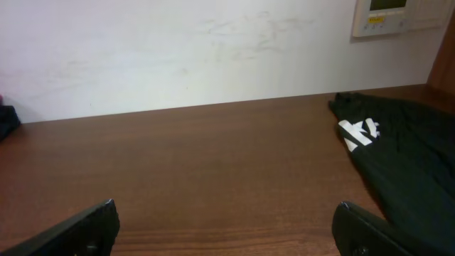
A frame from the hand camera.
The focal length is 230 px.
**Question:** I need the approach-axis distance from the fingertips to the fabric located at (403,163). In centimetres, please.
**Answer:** 22.8 centimetres

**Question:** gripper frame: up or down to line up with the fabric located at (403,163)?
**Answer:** down

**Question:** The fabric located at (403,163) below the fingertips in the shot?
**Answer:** no

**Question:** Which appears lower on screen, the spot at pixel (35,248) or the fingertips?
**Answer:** the spot at pixel (35,248)

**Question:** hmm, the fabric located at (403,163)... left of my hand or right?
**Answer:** right

